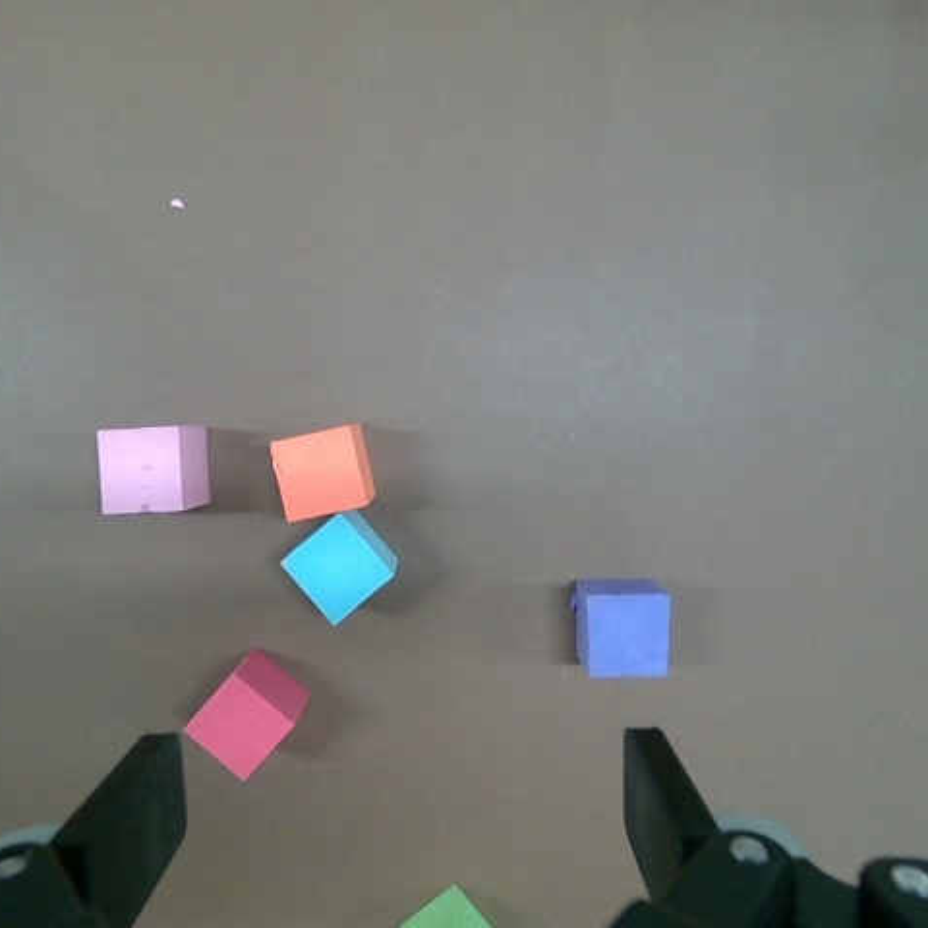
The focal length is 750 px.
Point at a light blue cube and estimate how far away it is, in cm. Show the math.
Location: (341, 565)
Endpoints: (314, 532), (369, 597)
Span in pixels = sqrt((369 - 314)^2 + (597 - 532)^2) = 85 px
Actual span ≈ 6.2 cm
Distance = focal length * actual span / span in pixels = 750 * 6.2 / 85 = 54.7 cm
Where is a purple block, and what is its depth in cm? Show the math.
Location: (151, 468)
Endpoints: (101, 472), (207, 467)
Span in pixels = sqrt((207 - 101)^2 + (472 - 467)^2) = 106 px
Actual span ≈ 7.6 cm
Distance = focal length * actual span / span in pixels = 750 * 7.6 / 106 = 53.8 cm
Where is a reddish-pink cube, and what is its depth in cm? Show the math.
Location: (250, 714)
Endpoints: (221, 688), (279, 739)
Span in pixels = sqrt((279 - 221)^2 + (739 - 688)^2) = 77 px
Actual span ≈ 5.7 cm
Distance = focal length * actual span / span in pixels = 750 * 5.7 / 77 = 55.5 cm
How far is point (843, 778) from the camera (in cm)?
60.2
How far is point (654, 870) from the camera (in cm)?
12.7
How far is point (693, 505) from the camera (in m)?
0.591
